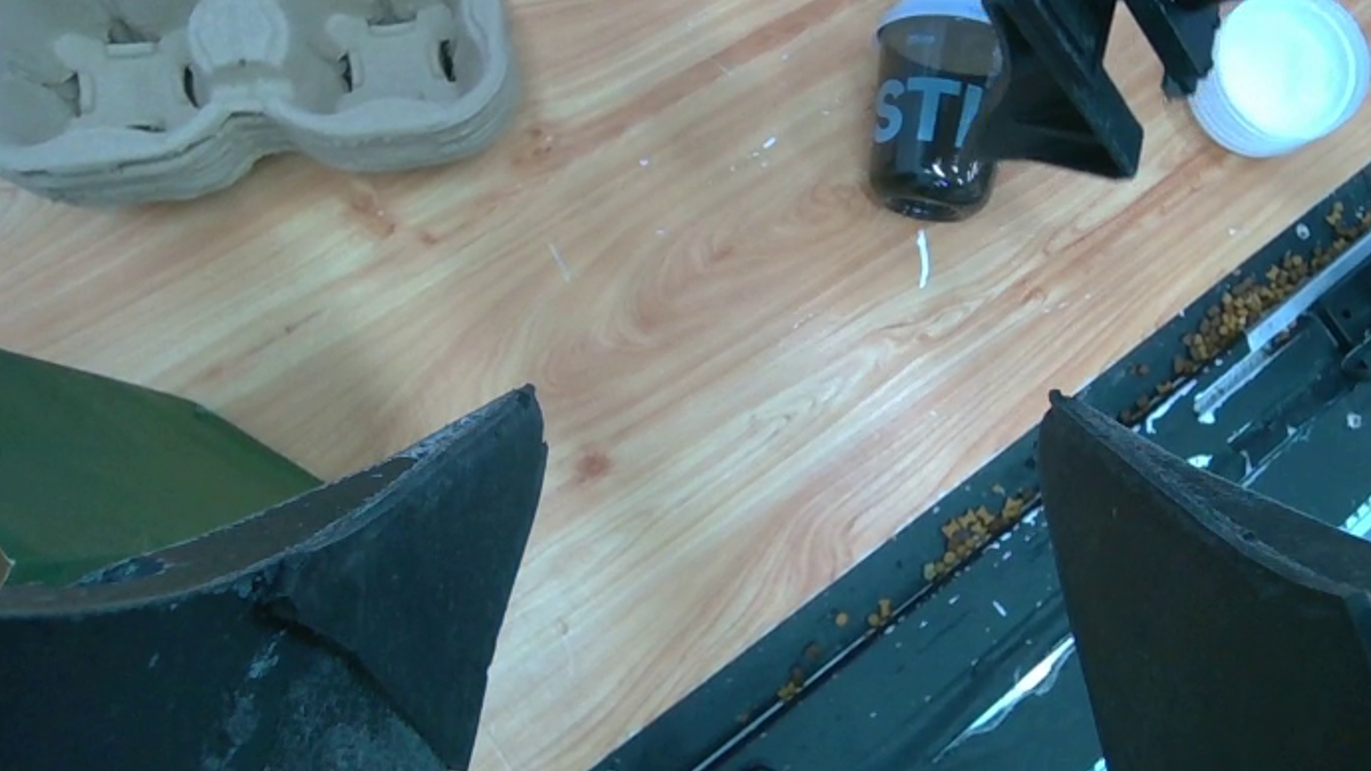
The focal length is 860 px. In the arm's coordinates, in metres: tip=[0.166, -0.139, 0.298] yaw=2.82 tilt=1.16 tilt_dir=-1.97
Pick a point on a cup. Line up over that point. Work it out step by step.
Cup: at (932, 183)
Where the gripper would land: (691, 491)
Gap right in the picture ≈ 0.110 m
Gap up in the picture ≈ 0.150 m
Picture right, in the arm's axes = (cos(yaw), sin(yaw)) = (cos(2.82), sin(2.82)) = (-0.949, 0.316)
Picture up, in the arm's axes = (-sin(yaw), cos(yaw)) = (-0.316, -0.949)
Move = gap right × picture right + gap up × picture up = 0.110 × (-0.949, 0.316) + 0.150 × (-0.316, -0.949) = (-0.152, -0.108) m
New position = tip + move = (0.166, -0.139) + (-0.152, -0.108) = (0.014, -0.247) m
Length of the move = √((-0.152)² + (-0.108)²) = 0.186 m
Lined up before the move (within 0.02 m)? 0.186 ≥ 0.02, so no
